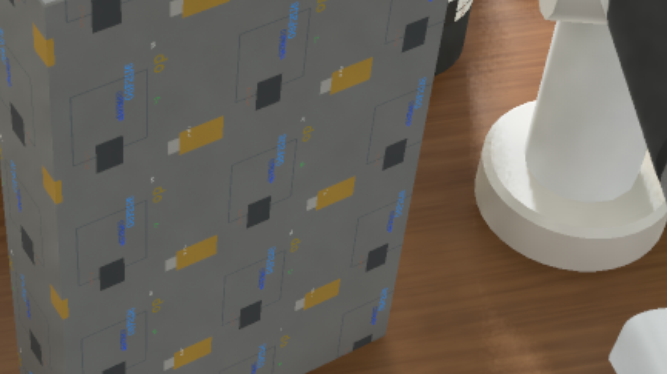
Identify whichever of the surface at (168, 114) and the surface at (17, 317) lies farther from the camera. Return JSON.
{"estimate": "surface at (17, 317)"}
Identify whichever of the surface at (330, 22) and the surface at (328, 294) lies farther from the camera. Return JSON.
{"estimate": "surface at (328, 294)"}
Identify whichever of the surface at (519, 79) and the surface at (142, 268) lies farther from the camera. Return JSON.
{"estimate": "surface at (519, 79)"}
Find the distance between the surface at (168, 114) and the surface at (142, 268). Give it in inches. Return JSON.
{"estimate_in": 3.4}
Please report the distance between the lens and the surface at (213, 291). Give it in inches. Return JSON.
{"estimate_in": 27.8}
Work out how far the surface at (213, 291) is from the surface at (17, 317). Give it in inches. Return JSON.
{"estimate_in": 3.7}
